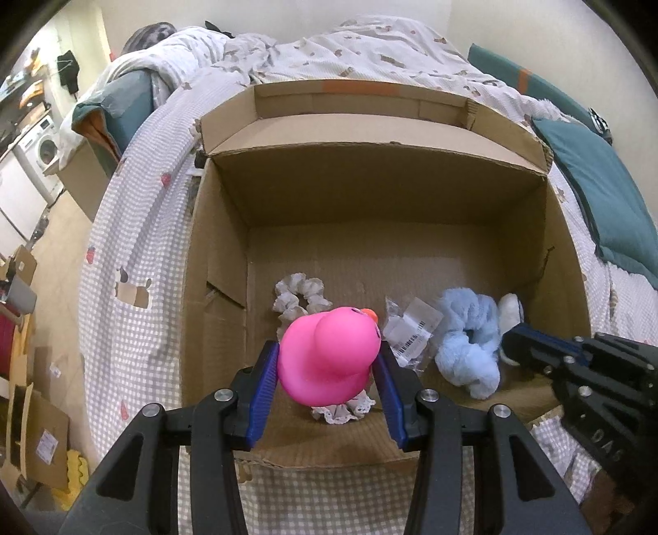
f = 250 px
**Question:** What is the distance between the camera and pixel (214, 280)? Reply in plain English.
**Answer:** Depth: 154 mm.

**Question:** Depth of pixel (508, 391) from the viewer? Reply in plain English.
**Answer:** About 168 mm.

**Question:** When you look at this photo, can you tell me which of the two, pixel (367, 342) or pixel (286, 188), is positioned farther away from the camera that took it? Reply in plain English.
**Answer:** I'd go with pixel (286, 188).

